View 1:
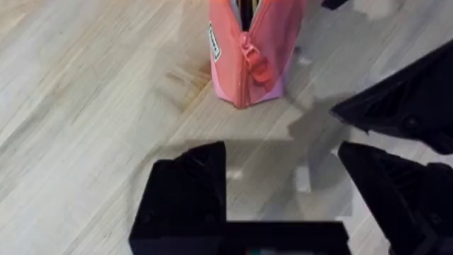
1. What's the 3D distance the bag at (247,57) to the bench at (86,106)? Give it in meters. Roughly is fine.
0.20
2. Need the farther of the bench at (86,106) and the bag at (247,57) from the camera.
bench
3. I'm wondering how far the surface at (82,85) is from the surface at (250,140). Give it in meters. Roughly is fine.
0.21
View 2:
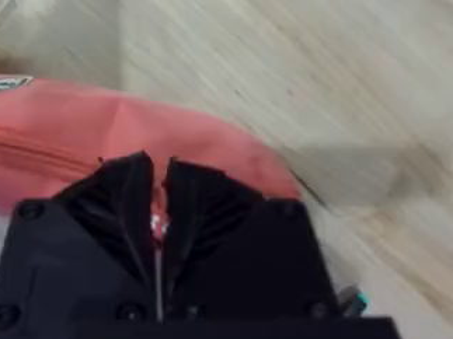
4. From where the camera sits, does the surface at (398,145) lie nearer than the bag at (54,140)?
Nope
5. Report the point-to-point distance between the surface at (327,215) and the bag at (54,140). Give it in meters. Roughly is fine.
0.17
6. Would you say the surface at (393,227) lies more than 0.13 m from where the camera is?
Yep
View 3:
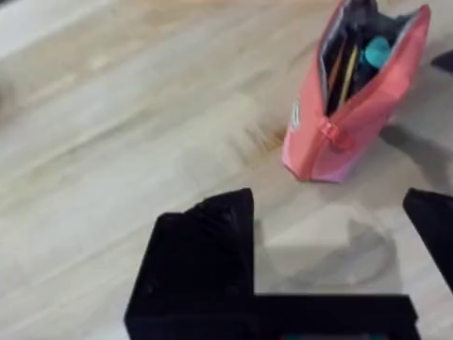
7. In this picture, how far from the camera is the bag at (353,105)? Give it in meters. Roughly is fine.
0.33
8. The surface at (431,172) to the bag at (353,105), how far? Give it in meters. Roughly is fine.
0.14
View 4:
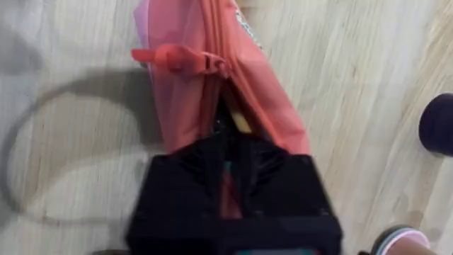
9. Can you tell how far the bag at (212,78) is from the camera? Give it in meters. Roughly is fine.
0.18
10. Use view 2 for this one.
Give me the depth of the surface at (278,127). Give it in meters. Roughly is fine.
0.32
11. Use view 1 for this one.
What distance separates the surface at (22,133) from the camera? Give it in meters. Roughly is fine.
0.30
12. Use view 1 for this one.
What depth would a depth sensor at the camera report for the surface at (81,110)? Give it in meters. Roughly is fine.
0.30
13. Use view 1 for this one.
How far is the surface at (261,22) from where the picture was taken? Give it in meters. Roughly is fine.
0.21
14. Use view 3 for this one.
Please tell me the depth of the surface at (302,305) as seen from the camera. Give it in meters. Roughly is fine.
0.10
